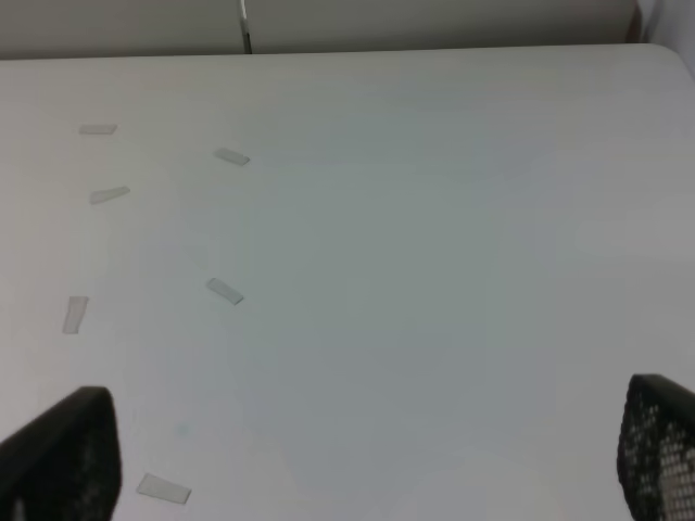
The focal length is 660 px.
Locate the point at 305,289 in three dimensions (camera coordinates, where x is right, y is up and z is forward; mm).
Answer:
(-32, -20, 479)

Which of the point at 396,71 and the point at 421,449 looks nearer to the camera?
the point at 421,449

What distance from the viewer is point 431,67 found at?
26.90 inches

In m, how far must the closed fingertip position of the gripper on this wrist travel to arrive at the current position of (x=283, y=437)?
0.293

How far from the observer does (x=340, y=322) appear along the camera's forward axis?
458 mm

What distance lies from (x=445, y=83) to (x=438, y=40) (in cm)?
11.1

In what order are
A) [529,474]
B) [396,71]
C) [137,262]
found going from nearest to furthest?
1. [529,474]
2. [137,262]
3. [396,71]

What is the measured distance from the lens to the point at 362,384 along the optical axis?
0.424 meters

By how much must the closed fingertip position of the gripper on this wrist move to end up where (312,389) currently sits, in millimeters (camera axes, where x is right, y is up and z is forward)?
(-27, -52, 303)

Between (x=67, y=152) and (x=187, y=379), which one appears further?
(x=67, y=152)

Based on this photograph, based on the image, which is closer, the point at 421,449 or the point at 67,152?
the point at 421,449

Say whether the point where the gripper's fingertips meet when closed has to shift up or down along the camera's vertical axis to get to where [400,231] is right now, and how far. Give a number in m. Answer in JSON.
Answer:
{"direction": "up", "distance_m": 0.053}

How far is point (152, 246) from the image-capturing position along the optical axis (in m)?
0.507

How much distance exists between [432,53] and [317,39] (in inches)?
5.13

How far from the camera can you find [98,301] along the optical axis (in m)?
0.469

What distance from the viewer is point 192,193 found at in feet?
1.801

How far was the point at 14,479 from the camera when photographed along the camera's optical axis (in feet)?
0.292

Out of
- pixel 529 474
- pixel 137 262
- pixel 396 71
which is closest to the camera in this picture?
pixel 529 474

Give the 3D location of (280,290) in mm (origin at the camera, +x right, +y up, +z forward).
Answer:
(-50, -21, 478)

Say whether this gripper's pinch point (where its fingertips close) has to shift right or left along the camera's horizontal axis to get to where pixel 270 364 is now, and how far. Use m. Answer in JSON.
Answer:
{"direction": "left", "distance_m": 0.055}

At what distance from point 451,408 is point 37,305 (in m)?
0.290

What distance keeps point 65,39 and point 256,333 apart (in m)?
0.455

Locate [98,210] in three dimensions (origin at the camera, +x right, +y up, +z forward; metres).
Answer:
(-0.202, 0.041, 0.534)

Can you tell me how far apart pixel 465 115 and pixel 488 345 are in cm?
26.5

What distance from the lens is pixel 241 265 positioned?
494mm

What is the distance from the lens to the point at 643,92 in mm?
649

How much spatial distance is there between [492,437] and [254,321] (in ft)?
0.572
